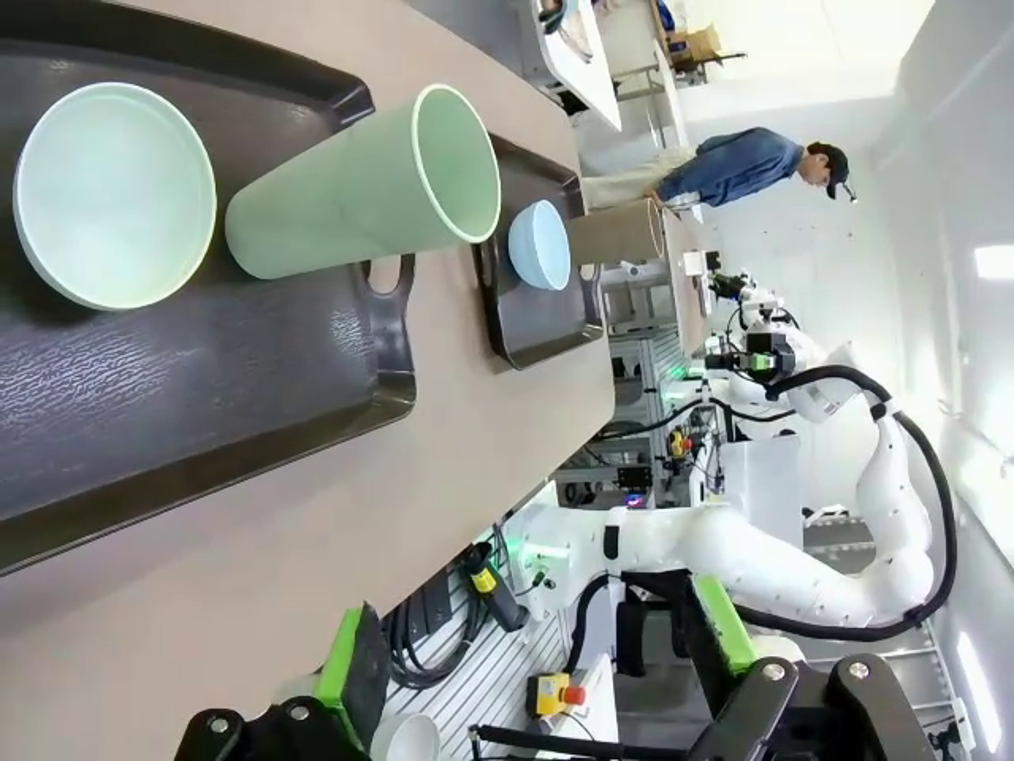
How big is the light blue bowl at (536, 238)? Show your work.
Real size ≈ 11.5 cm
Opposite edges: (533, 204), (543, 289)
Size in the image = √((543 − 533)² + (289 − 204)²) = 86 px
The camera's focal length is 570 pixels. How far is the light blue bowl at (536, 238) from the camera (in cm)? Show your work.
Depth = focal length × real size / size in the image = 570 × 11.5 / 86 = 76.2 cm
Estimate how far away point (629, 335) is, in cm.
310.1
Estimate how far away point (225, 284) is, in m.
0.36
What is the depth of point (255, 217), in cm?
34.2
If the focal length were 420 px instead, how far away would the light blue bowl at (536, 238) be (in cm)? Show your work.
Depth = focal length × real size / size in the image = 420 × 11.5 / 86 = 56.2 cm
